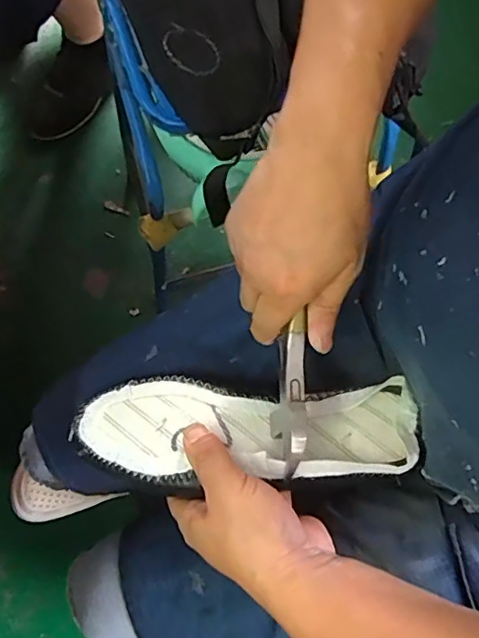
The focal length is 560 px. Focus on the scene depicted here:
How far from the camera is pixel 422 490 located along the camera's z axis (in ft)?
1.234

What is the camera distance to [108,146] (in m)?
1.132

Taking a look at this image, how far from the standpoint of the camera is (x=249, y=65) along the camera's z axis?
54.8 centimetres

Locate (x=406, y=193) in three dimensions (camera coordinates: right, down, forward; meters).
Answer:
(0.121, -0.091, 0.407)

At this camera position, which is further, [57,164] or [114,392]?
[57,164]

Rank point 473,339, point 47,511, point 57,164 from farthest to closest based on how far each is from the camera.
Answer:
point 57,164 → point 47,511 → point 473,339

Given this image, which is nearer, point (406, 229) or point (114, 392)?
point (406, 229)

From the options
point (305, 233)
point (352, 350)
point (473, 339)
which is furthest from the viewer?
point (352, 350)

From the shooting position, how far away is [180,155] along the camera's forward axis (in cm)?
75.2

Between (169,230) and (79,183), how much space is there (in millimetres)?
430

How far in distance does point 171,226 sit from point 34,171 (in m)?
0.494

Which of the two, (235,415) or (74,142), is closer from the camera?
(235,415)

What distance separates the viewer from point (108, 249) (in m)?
1.064

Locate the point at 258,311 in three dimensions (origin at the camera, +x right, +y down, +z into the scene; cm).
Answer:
(1.2, -0.5, 35.6)

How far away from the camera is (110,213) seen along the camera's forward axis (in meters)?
1.099

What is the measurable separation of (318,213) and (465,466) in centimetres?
16.9

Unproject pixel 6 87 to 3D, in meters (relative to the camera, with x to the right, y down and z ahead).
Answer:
(-0.489, -0.486, 1.190)

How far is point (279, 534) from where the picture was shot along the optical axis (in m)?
0.314

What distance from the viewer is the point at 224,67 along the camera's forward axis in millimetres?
558

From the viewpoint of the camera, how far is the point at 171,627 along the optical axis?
0.388 meters

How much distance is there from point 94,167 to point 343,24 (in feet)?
2.907

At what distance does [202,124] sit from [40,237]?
2.140 feet

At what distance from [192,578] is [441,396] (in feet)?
0.727
